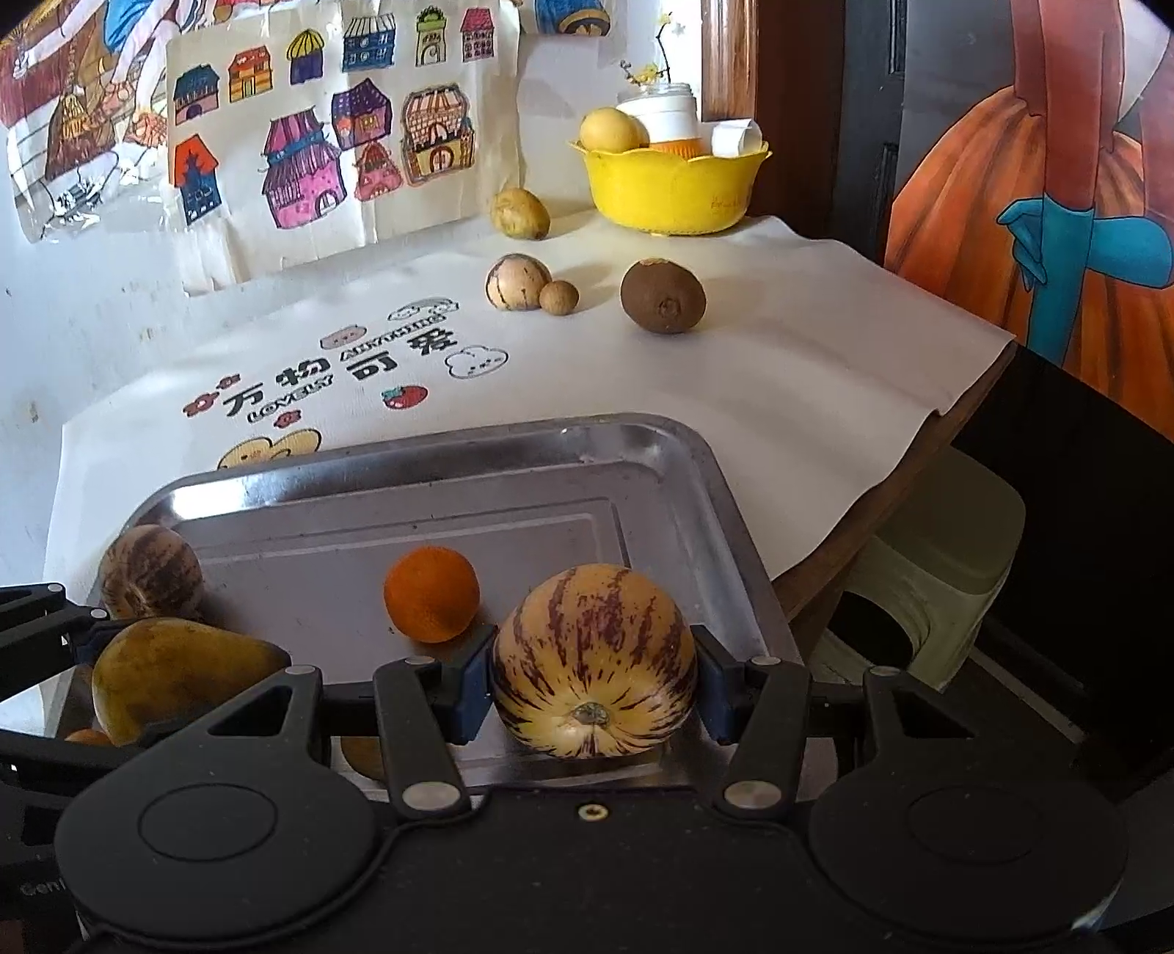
Q1. Would a line sliding down from the top of the photo reach the white jar @ (666, 107) before the cream purple-striped pepino melon @ (593, 660)?
A1. Yes.

Q2. If a ripple spread out evenly in all directions from the camera, which object would it pass second, the cream purple-striped pepino melon @ (593, 660) or the white jar @ (666, 107)?
A2. The white jar.

